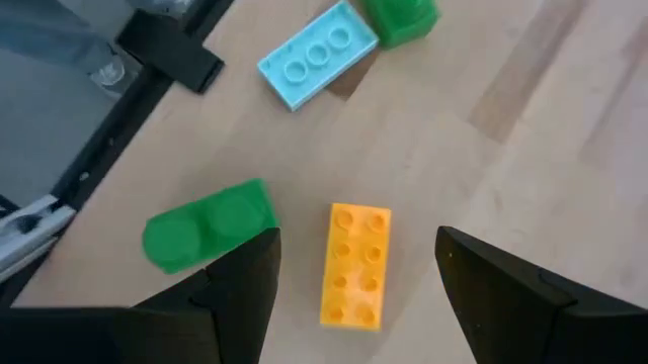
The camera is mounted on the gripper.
Input: Please tell me how long the yellow brick at 355,265 is. (in centimetres) Digits only.
Output: 6.2
Input: gripper aperture needed for the yellow brick at 355,265? (in centimetres) Digits only.
Output: 3.1
Input: How far back from the lens is the yellow brick at 355,265? (in centimetres) Digits only.
Output: 16.7
